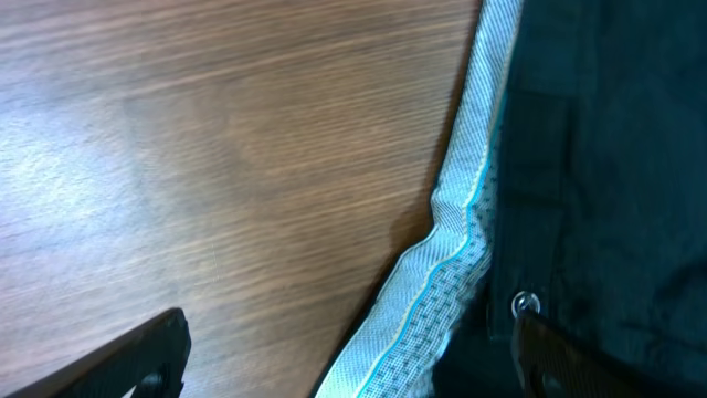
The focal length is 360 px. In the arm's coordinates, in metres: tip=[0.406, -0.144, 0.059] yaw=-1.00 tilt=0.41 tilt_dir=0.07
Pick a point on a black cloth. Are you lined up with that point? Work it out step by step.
Black cloth: pixel (600, 249)
Going straight down, the gripper lands at: (319, 256)
Offset right in the image ≈ 0.149 m
Offset up in the image ≈ -0.001 m
Image right, in the arm's axes = (cos(yaw), sin(yaw)) = (cos(-1.00), sin(-1.00)) = (0.540, -0.841)
Image up, in the arm's axes = (-sin(yaw), cos(yaw)) = (0.841, 0.540)
Move = offset right * image right + offset up * image up = 0.149 * (0.540, -0.841) + (-0.001) * (0.841, 0.540) = (0.080, -0.126) m
Goal = tip + move = (0.406, -0.144) + (0.080, -0.126) = (0.486, -0.270) m
Distance to move = sqrt(0.080^2 + (-0.126)^2) = 0.149 m
Lined up (within 0.02 m)? 0.149 >= 0.02, so no
